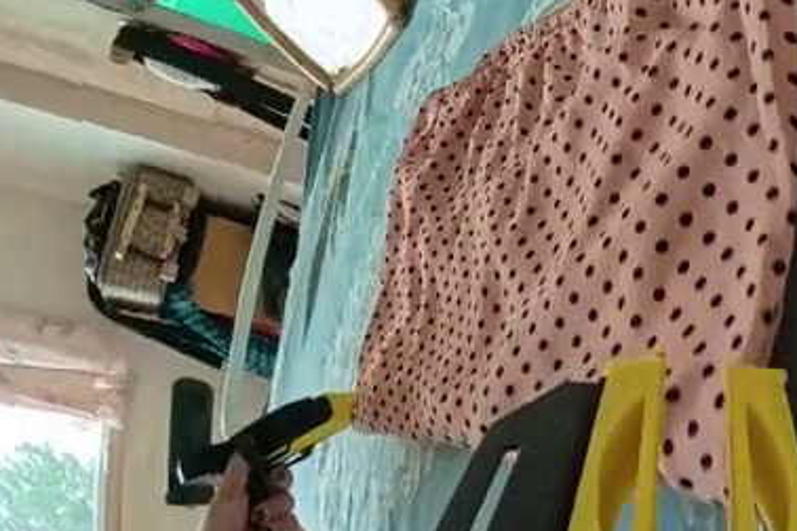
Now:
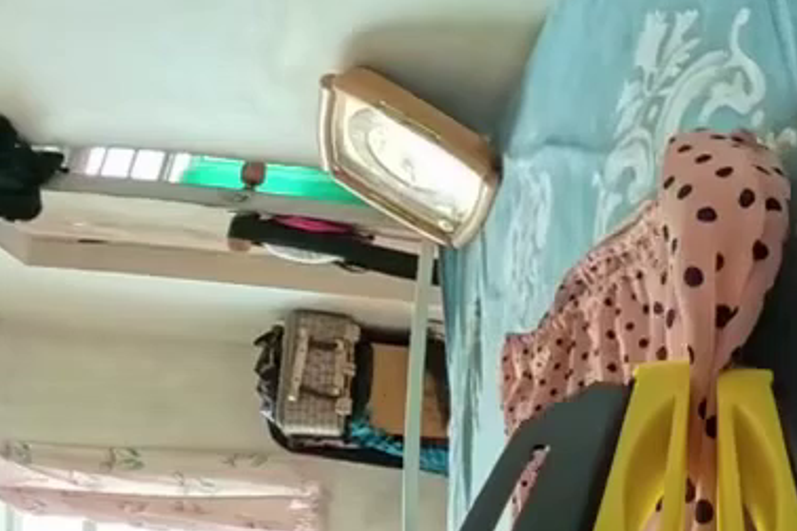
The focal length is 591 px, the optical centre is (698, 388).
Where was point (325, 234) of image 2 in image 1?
[208, 59]
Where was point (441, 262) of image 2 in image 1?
[317, 108]
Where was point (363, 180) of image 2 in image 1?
[265, 10]
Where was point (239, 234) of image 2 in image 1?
[123, 45]
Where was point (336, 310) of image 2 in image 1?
[179, 171]
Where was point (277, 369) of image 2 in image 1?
[107, 225]
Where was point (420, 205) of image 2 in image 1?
[313, 46]
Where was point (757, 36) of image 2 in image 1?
out of view
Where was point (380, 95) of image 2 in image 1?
out of view
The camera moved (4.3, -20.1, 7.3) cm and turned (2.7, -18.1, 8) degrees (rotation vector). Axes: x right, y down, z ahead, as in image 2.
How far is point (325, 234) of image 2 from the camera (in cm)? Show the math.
Same point in image 1: (208, 59)
Lens distortion: too large to triangulate
Depth ≈ 135.7 cm
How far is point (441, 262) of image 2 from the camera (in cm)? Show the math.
Same point in image 1: (317, 108)
Lens distortion: too large to triangulate
Depth ≈ 140.3 cm
